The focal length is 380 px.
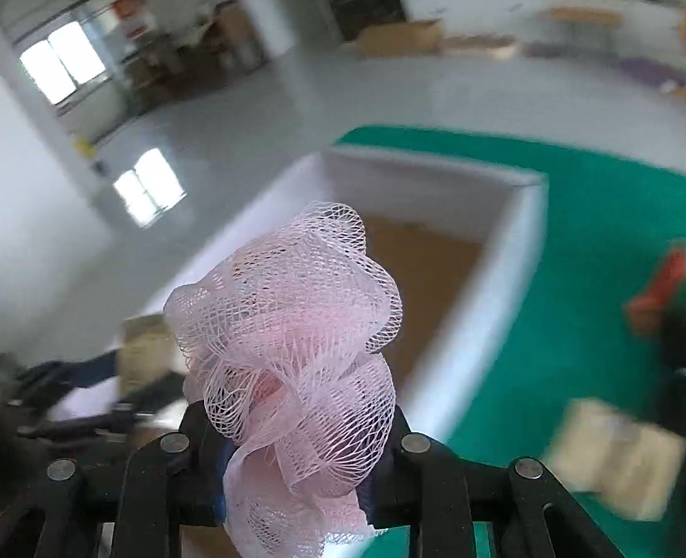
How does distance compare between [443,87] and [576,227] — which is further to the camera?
[443,87]

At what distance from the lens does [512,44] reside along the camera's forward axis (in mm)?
2125

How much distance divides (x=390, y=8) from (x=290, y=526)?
11.534ft

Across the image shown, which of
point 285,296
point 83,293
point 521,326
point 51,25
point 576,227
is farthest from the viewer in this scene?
point 51,25

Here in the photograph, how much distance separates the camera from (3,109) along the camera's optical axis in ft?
4.39

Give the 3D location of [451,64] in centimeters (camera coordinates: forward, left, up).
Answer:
(232.9, -81.6, 148.7)

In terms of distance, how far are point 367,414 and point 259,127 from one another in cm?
279.8

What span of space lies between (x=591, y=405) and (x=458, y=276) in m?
0.20

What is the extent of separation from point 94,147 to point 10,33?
6.496 ft

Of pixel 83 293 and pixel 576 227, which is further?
pixel 83 293

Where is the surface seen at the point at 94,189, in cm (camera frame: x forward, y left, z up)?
(290.1, 224.9, 83.2)

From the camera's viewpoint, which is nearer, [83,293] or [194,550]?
[194,550]

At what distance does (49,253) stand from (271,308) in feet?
8.17

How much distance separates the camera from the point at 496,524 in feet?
0.24

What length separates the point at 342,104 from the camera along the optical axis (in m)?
2.38

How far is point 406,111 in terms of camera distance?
203.1 cm

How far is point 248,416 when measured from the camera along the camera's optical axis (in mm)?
95

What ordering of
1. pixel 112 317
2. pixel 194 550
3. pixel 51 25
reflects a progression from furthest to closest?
1. pixel 51 25
2. pixel 112 317
3. pixel 194 550

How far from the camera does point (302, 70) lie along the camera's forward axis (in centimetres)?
322.7

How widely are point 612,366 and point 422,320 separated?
0.20 m

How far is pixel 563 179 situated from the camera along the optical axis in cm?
45.4

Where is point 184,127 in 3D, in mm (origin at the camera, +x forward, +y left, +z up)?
(3306, 1518, 1496)

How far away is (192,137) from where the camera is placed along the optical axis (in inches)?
117.93
